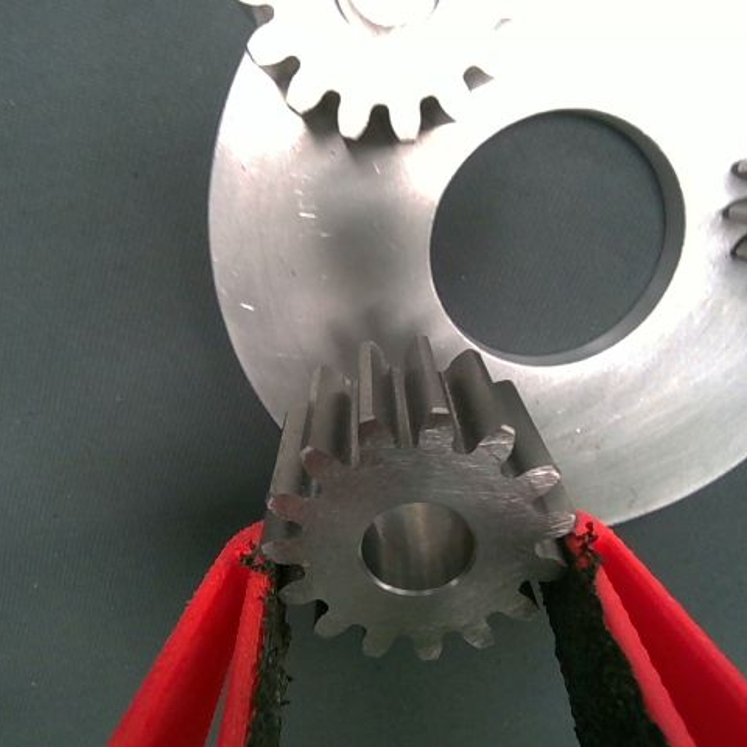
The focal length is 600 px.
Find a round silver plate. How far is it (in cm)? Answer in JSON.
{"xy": [651, 411], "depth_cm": 12.9}
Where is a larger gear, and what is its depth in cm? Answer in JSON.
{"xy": [442, 561], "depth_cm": 8.4}
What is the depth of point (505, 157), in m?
0.117
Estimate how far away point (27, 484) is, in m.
0.142
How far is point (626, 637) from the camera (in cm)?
6.6
